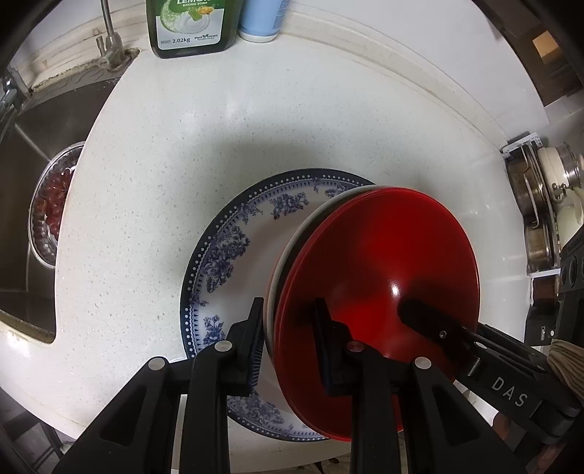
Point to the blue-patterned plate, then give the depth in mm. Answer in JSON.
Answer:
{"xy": [226, 255], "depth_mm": 139}

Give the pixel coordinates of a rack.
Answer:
(546, 273)

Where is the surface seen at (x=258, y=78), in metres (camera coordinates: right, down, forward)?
(-0.034, -0.190, 0.198)

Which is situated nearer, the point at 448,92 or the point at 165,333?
the point at 165,333

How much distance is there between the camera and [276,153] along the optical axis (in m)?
0.186

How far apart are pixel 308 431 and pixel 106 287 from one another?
19.2cm

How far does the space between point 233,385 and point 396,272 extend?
0.388 feet

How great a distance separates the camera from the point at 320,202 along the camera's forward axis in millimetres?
165

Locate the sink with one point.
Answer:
(26, 153)

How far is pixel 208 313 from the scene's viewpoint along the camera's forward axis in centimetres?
13.0

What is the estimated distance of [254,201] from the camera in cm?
14.8

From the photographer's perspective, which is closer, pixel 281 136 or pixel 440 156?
pixel 281 136

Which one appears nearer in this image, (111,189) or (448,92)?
(111,189)

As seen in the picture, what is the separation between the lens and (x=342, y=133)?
0.693ft

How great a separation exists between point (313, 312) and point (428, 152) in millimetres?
293

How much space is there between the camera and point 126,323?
130 millimetres

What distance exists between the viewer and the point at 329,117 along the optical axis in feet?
0.693

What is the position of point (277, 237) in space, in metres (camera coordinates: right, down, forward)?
(-0.008, -0.008, 0.156)

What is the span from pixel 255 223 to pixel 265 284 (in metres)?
0.043

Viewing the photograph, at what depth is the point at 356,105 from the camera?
22.8 cm

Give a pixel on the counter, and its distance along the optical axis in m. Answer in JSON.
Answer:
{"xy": [146, 182], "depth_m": 0.151}
